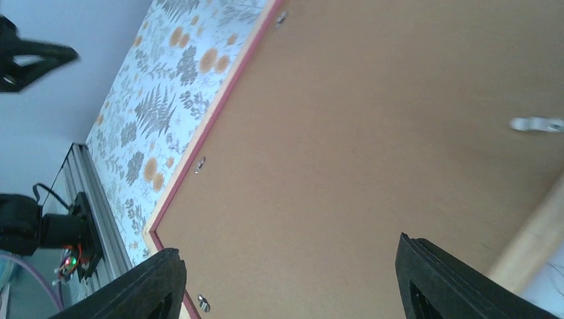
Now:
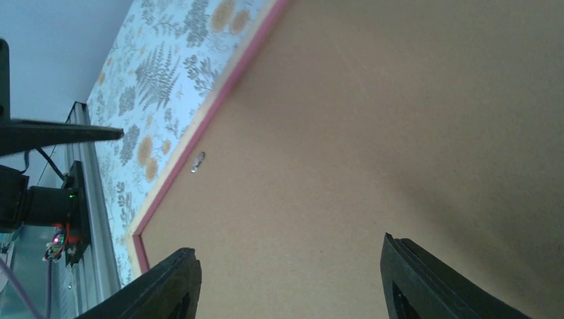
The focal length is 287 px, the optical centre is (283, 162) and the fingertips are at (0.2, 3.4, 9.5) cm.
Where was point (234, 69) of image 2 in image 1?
[222, 96]
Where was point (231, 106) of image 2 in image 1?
[224, 121]
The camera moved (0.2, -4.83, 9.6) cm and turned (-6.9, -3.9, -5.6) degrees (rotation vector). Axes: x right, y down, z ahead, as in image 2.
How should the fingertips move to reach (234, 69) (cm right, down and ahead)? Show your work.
Same point in image 1: (222, 96)
Lens distortion: small
With the camera's turn undone = (222, 96) rotated by (6.9, 3.9, 5.6) degrees = (249, 55)
Shift in x = 249 - 234 = 15 px
Pixels from centre = 249 - 283 = -34 px
Depth = (focal length · move right - pixels from centre · move ahead) / shift = (287 · 0.2 - (-34) · 9.6) / 15 = (57.4 - (-326.4)) / 15 = 383.8 / 15 = 25.6 cm
Right of the camera = (x - centre x) · depth / focal length = (234 - 283) · 25.6 / 287 = -4.4 cm
Down from the camera = (y - centre y) · depth / focal length = (69 - 162) · 25.6 / 287 = -8.3 cm
From the fingertips = (right, down, depth) - fingertips = (-4.4, -8.3, 25.6) - (0.2, 3.4, 9.5) = (-4.6, -11.7, 16.1) cm
Would the fingertips close on that exact spot? no
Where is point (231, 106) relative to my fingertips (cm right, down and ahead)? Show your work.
Same point in image 1: (224, 121)
Lens distortion: small
With the camera's turn undone = (224, 121) rotated by (6.9, 3.9, 5.6) degrees = (249, 81)
Shift in y = 81 - 106 = -25 px
Pixels from centre = 81 - 162 = -81 px
Depth = (focal length · move down - pixels from centre · move ahead) / shift = (287 · (-4.83) - (-81) · 9.6) / (-25) = (-1386.21 - (-777.6)) / (-25) = -608.61 / (-25) = 24.3 cm
Right of the camera = (x - centre x) · depth / focal length = (231 - 283) · 24.3 / 287 = -4.4 cm
Down from the camera = (y - centre y) · depth / focal length = (106 - 162) · 24.3 / 287 = -4.7 cm
From the fingertips = (right, down, depth) - fingertips = (-4.4, -4.7, 24.3) - (0.2, 3.4, 9.5) = (-4.6, -8.1, 14.8) cm
Would the fingertips close on that exact spot? no
